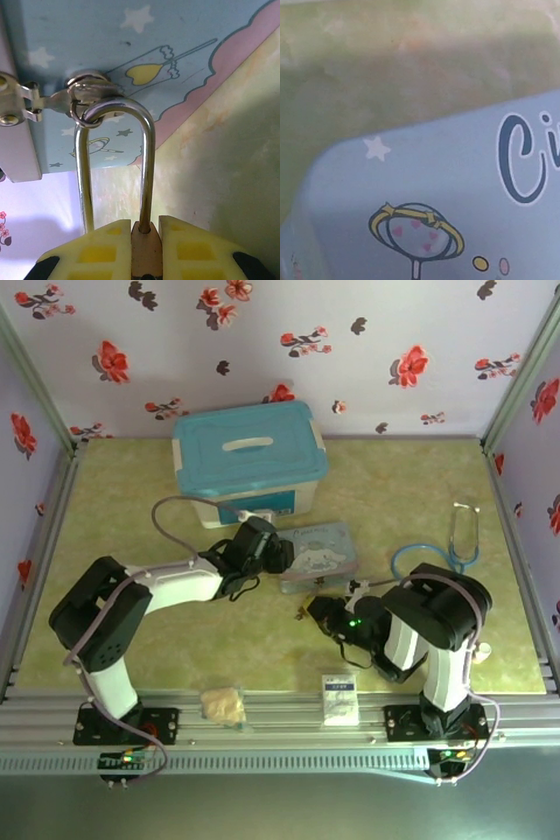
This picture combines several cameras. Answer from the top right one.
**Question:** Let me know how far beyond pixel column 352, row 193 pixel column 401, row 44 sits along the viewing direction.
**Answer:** 11.7 cm.

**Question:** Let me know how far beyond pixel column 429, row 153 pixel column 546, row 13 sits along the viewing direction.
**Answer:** 15.8 cm.

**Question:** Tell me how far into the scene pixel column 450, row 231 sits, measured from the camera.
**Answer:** 9.6 cm.

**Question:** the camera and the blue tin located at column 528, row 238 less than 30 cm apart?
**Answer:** Yep.

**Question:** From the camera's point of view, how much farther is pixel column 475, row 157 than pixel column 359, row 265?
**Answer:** 2.2 cm.

